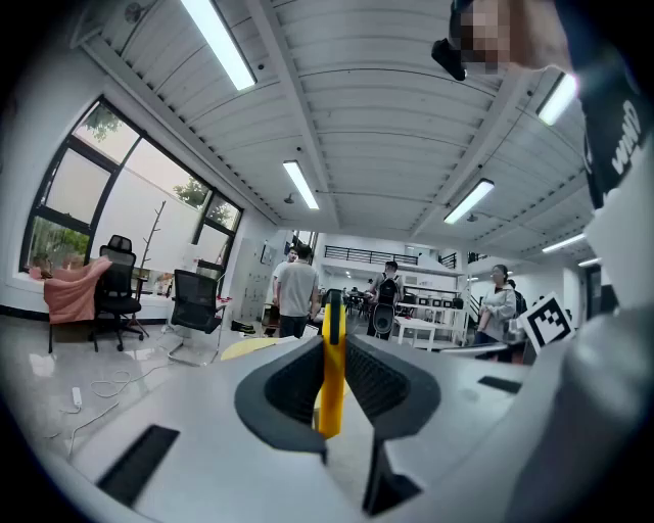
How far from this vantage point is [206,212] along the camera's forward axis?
2584 millimetres

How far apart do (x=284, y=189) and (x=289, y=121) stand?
5.340ft

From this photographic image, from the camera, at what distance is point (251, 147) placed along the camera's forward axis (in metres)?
1.93

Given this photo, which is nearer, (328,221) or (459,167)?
(459,167)

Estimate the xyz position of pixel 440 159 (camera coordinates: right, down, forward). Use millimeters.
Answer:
(1483, -1355, 1573)

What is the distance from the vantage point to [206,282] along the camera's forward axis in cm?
130.2

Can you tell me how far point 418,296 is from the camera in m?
3.13

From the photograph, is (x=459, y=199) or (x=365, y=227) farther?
(x=365, y=227)

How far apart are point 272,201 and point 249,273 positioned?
6.112ft

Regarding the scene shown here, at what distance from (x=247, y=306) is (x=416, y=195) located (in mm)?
4087

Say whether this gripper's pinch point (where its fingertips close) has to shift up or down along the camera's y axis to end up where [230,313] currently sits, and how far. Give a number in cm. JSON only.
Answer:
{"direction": "down", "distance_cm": 104.0}

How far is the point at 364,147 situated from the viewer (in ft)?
5.75

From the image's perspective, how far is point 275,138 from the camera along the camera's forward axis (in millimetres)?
1760

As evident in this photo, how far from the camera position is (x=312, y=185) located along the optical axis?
9.092 feet

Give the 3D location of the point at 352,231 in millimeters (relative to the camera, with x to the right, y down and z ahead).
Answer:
(635, -846, 4275)

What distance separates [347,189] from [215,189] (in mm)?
2728

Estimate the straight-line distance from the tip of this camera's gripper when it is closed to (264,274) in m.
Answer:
3.79

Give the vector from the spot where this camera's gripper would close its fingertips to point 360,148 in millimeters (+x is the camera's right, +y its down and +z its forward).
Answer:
(403, -1568, 1673)

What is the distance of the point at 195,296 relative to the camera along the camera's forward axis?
4.181 feet

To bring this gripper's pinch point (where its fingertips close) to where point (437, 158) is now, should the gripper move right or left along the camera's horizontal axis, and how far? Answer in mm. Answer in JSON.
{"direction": "right", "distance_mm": 1426}

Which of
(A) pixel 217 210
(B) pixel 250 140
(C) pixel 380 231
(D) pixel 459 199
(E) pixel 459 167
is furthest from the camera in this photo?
(C) pixel 380 231

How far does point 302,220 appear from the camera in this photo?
4.48m

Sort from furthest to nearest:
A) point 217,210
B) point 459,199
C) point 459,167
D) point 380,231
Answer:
point 380,231
point 217,210
point 459,199
point 459,167

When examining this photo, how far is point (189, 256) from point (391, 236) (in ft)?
14.73

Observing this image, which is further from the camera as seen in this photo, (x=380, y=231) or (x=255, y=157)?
(x=380, y=231)

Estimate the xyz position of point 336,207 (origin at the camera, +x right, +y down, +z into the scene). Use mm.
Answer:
(168, -1244, 3472)

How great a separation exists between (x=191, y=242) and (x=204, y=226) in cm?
45.2
